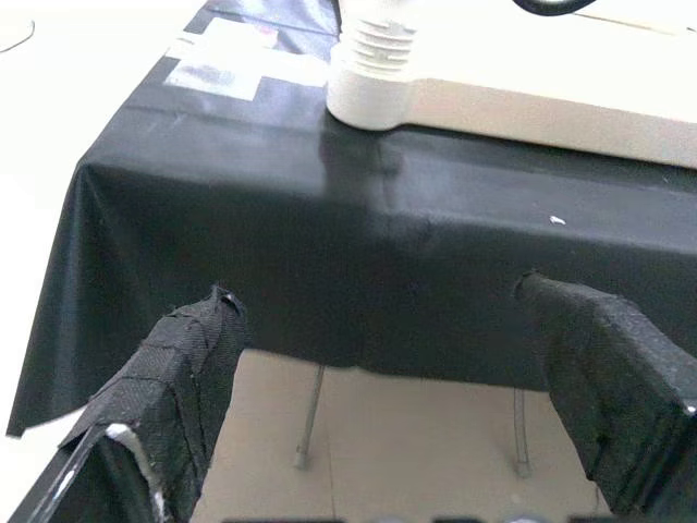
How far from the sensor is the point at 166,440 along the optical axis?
66mm

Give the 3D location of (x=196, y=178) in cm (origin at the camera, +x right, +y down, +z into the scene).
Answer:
(-6.9, -3.7, 19.8)

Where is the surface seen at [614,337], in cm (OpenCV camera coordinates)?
(4.4, 1.3, 7.3)

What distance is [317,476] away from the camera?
79.5cm

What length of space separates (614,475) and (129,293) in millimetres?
216

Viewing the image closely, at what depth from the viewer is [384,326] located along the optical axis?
23.3 cm

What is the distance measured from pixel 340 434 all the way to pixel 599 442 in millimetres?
839

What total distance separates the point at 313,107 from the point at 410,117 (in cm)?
5.9

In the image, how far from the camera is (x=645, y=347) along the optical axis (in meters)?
0.07

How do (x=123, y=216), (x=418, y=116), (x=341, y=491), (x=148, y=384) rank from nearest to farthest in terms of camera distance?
(x=148, y=384)
(x=123, y=216)
(x=418, y=116)
(x=341, y=491)

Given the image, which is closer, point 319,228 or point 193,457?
point 193,457

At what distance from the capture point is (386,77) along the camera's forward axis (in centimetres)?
23.7

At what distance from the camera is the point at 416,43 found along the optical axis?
0.777ft

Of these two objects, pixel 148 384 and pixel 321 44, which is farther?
pixel 321 44

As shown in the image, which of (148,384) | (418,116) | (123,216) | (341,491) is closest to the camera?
(148,384)

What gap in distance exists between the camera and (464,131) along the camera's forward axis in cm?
28.1

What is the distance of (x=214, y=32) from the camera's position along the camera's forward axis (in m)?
0.32

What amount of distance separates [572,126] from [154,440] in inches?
12.15

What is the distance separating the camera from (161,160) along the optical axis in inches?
7.83

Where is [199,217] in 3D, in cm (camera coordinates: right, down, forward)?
(-6.9, -2.0, 20.2)

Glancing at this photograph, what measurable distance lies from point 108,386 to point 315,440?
2.736 feet

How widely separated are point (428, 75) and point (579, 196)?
11.3 cm

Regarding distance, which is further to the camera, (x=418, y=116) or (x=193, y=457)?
(x=418, y=116)
